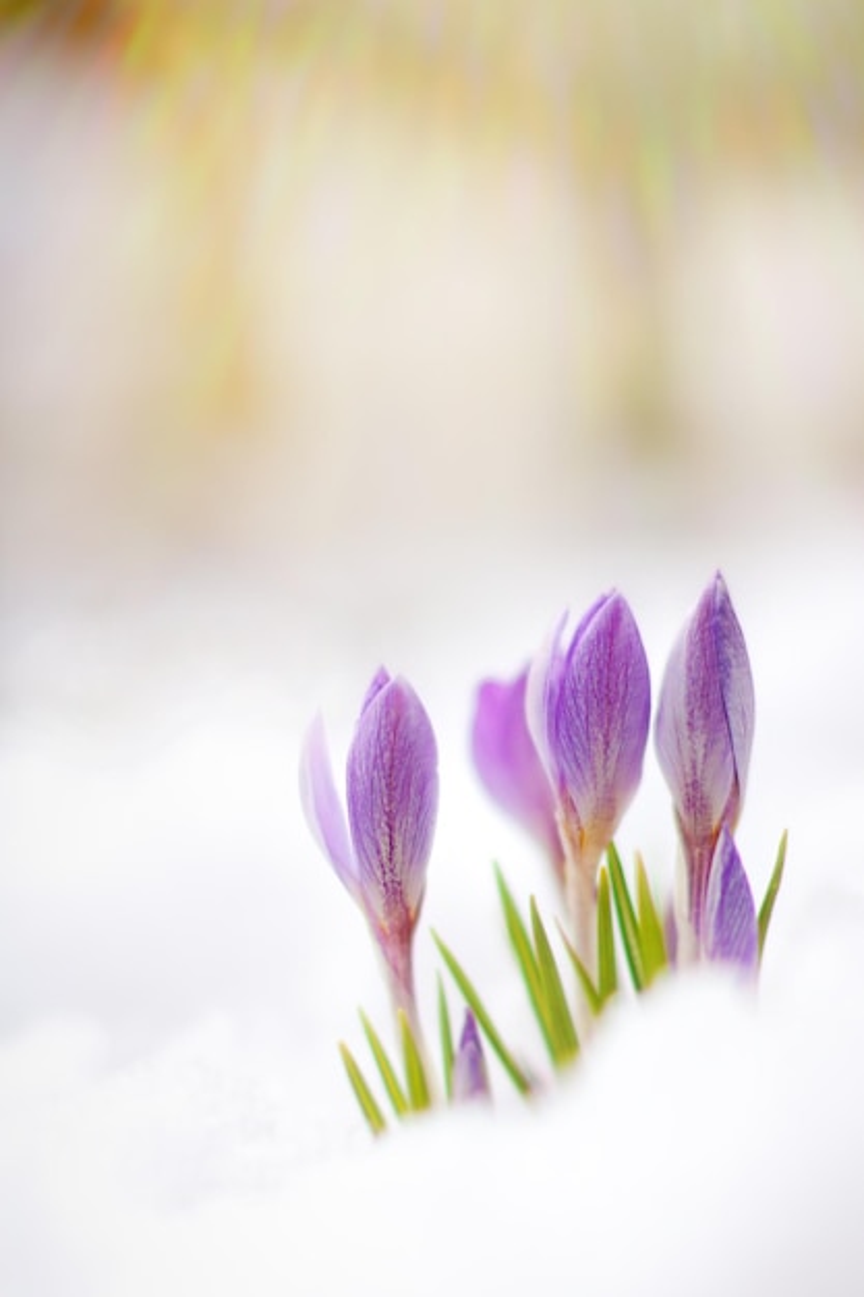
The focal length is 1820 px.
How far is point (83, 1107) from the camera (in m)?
0.305
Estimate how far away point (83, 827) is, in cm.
36.5
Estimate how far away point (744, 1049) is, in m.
0.272
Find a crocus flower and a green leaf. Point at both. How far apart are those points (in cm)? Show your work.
Crocus flower: pixel (705, 738), depth: about 28.1 cm
Green leaf: pixel (527, 962), depth: about 29.8 cm
Gap across the image: about 4.6 cm
Depth gap = 29.8 - 28.1 = 1.7 cm
Distance = sqrt(gap across the image^2 + depth gap^2) = sqrt(4.6^2 + 1.7^2) = 4.9 cm
